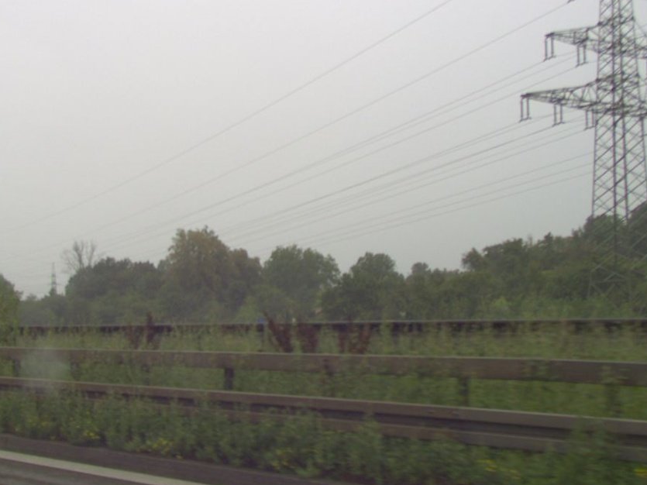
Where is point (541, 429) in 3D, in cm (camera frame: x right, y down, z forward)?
(170, 146, 647)

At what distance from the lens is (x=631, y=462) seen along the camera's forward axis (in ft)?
19.8

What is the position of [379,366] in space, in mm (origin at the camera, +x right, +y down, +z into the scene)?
(512, 1152, 7477)

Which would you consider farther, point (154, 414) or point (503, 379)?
point (154, 414)

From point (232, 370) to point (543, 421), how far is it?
11.5 ft

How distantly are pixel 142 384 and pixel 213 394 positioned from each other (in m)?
1.59

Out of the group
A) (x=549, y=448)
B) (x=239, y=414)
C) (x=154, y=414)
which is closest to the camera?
(x=549, y=448)

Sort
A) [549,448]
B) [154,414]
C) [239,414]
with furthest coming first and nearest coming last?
1. [154,414]
2. [239,414]
3. [549,448]

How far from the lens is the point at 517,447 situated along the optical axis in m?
6.64

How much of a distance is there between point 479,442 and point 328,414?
4.64ft

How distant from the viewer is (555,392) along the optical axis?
22.5 feet

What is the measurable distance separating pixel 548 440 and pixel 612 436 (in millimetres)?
488

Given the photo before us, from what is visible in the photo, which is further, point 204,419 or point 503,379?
point 204,419

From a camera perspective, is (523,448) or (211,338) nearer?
(523,448)

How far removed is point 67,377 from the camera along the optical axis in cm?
968

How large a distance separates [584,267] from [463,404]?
72.9 m

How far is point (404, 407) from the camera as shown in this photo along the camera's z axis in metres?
7.04

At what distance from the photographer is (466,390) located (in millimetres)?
7072

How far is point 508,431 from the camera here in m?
6.55

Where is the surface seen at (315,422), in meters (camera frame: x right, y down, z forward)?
(-0.08, 1.67, 7.40)

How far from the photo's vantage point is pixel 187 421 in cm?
832

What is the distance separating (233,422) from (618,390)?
3.65 metres

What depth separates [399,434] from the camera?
23.1 ft
